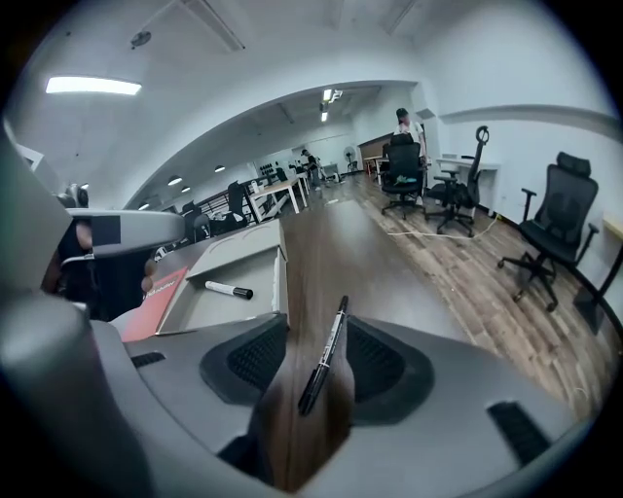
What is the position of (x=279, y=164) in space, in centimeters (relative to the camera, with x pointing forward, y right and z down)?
(480.9, -121.8, -293.8)

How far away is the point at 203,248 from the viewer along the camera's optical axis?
56.2 centimetres

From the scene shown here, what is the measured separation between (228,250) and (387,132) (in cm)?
463.0

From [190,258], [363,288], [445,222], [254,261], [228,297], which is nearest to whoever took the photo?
[363,288]

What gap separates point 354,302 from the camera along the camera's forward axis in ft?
0.598

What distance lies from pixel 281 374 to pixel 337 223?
1.201 feet

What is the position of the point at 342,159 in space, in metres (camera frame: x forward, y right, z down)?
(4.927, 1.047, -3.250)

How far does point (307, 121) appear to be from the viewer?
4275 millimetres

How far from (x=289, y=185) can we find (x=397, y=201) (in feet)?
5.536

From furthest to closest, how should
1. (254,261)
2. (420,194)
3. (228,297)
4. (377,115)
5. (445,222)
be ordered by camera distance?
(377,115), (420,194), (445,222), (254,261), (228,297)

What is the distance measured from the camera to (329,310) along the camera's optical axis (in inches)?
7.19

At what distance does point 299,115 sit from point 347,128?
1.771 metres

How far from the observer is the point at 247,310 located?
0.207 m

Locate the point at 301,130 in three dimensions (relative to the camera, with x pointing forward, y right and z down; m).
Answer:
(4.420, -0.446, -4.118)

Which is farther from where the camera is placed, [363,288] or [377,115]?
[377,115]

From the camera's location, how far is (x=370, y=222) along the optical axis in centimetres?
36.4

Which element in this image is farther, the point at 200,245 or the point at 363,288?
the point at 200,245

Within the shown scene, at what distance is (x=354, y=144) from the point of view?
15.405 ft

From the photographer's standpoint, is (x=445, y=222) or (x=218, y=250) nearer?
(x=218, y=250)

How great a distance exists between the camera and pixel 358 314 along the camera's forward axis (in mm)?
166

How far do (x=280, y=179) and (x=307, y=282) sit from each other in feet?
14.537

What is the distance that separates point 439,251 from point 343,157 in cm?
506.1

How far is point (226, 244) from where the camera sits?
363 millimetres
